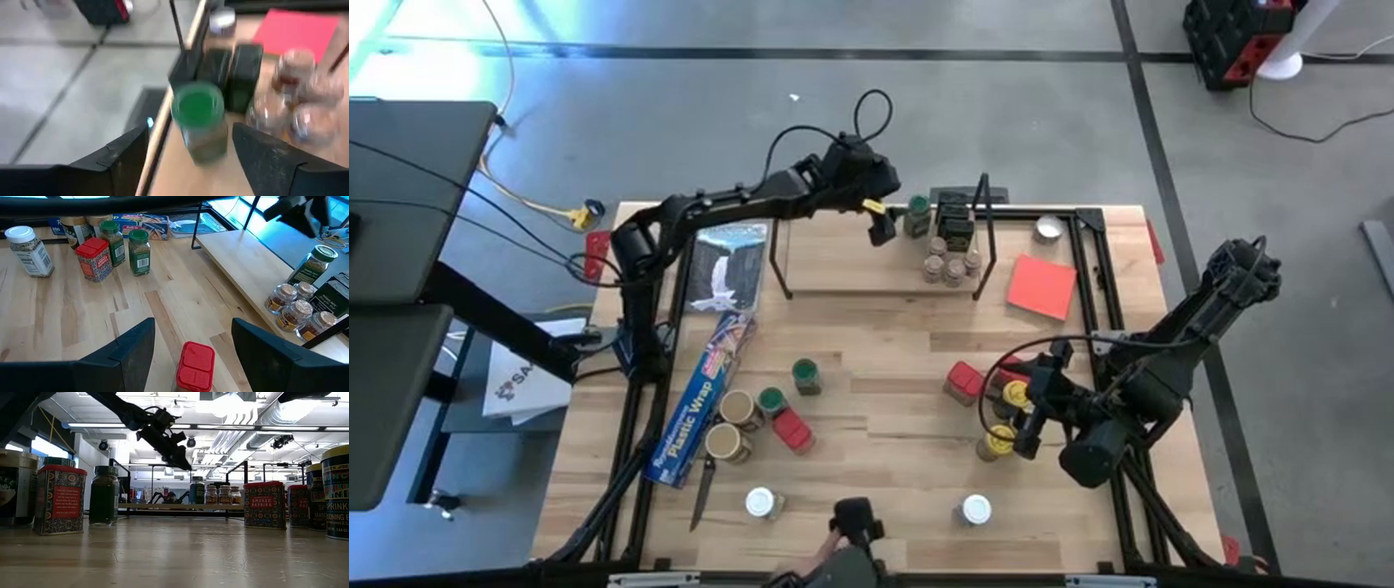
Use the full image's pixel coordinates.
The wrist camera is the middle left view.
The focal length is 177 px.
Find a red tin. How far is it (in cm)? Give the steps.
Position in the image: (195, 364)
Endpoints: (177, 366), (213, 368)
Span in pixels = √((213 - 177)² + (368 - 366)²) = 36 px
Physical span ≈ 5.1 cm
Depth = focal length × physical span / span in pixels = 177 × 5.1 / 36 = 25.1 cm
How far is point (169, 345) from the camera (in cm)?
34.3
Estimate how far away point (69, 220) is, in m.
0.411
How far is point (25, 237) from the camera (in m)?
0.344
